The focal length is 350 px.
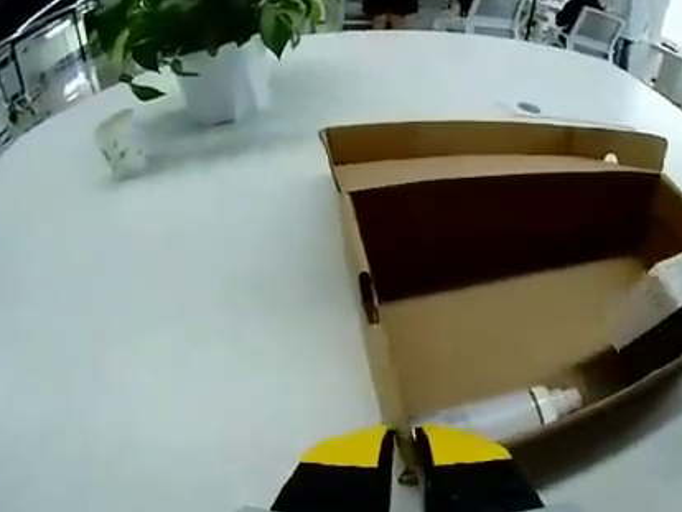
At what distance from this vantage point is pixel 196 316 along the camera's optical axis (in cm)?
26.7

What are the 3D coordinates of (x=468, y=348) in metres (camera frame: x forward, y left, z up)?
(0.223, -0.087, -0.064)

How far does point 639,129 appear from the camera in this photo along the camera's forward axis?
45.7cm

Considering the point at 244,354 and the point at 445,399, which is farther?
the point at 244,354

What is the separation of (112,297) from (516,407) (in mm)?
355

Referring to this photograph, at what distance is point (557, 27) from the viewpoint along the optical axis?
215.8 centimetres

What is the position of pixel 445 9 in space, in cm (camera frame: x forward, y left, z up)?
(242.0, -79.7, 221.2)

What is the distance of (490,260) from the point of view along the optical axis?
0.856ft

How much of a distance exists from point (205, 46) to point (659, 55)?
5393 mm

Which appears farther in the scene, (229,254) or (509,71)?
(509,71)

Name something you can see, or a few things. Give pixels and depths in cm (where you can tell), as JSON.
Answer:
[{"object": "tube", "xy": [681, 277], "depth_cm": 11.8}, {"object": "round white table", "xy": [116, 328], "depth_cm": 26.7}, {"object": "small white cup", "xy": [117, 145]}, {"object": "open brown cardboard shoe box", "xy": [358, 277]}]

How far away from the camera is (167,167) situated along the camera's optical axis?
1.426 feet

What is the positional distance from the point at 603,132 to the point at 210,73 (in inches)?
19.81

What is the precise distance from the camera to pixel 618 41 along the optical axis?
2116mm

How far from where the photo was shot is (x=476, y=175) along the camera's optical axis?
0.208 meters

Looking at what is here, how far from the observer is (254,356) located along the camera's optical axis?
239mm

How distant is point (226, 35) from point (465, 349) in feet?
1.472
